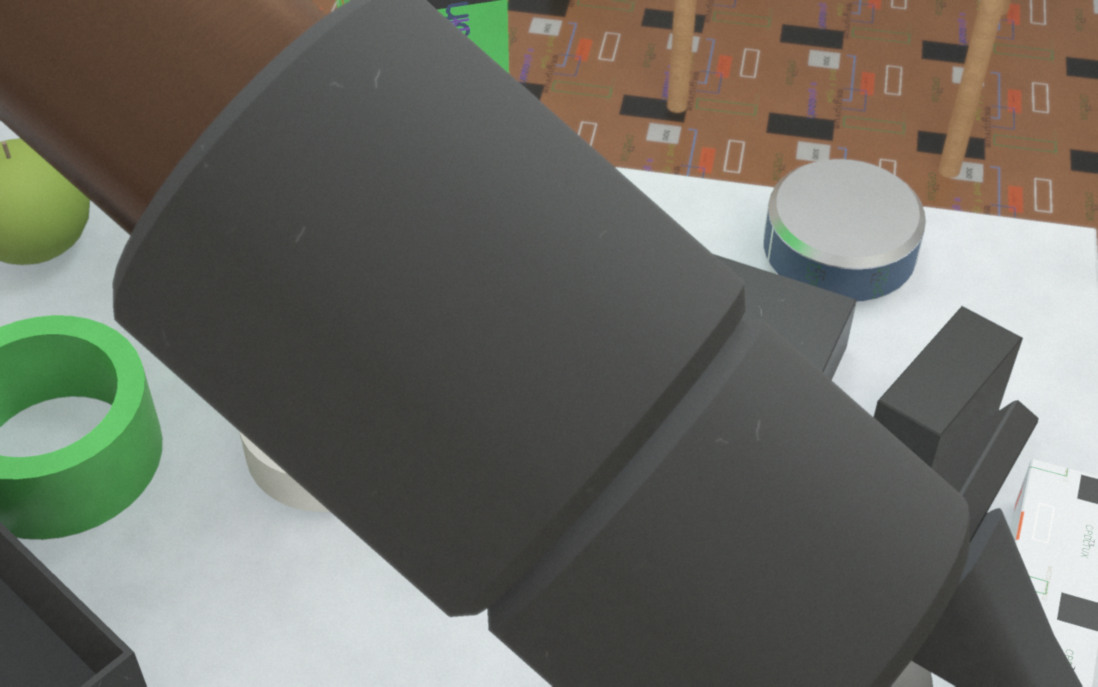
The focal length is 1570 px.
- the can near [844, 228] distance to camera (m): 0.840
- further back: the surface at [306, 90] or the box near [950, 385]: box near [950, 385]
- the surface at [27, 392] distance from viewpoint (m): 0.796
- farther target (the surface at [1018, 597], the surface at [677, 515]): surface at [1018, 597]
